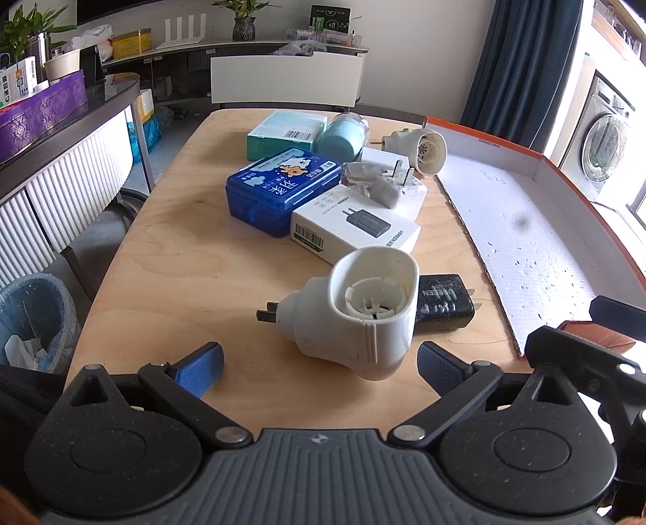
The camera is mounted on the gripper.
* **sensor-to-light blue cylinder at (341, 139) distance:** 26.0 centimetres.
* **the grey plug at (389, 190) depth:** 20.6 centimetres.
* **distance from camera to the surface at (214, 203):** 23.8 centimetres.
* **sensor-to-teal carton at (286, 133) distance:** 27.9 centimetres.
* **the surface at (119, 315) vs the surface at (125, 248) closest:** The surface at (119, 315).
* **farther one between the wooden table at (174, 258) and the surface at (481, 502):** The wooden table at (174, 258).
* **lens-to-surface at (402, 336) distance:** 11.5 centimetres.
